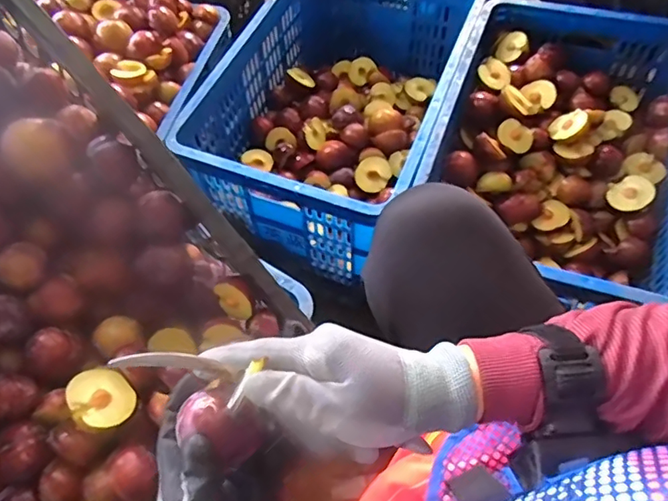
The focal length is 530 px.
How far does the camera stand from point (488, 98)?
86.7 cm

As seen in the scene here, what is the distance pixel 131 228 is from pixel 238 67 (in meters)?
0.507

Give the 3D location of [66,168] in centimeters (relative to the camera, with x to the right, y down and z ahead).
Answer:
(-24.6, -7.5, 47.9)

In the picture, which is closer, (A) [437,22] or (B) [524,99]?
(B) [524,99]

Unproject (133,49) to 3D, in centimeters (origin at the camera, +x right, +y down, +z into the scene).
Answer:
(-31.1, -31.1, 81.0)

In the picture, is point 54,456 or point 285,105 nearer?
point 54,456

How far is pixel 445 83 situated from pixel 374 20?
34.8cm

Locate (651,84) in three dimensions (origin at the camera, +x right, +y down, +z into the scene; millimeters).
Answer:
(599, -314, 1023)

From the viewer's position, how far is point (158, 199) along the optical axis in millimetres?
526

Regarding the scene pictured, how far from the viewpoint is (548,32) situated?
0.967 metres

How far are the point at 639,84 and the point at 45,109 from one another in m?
0.975

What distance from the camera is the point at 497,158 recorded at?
846mm

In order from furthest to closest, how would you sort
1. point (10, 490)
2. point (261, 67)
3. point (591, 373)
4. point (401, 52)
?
point (401, 52) > point (261, 67) > point (10, 490) > point (591, 373)

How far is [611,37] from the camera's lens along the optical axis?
94.1 centimetres

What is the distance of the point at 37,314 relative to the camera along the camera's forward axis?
50.9 cm

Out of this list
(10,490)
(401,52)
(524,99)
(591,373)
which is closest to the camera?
(591,373)

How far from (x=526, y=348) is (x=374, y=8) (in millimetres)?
922

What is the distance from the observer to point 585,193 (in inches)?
33.62

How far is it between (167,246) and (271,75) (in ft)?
1.984

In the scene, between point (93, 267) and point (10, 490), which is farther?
point (93, 267)

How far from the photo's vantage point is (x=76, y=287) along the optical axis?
1.771 ft

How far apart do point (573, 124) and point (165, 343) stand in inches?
27.72

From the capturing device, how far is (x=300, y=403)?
0.949 ft
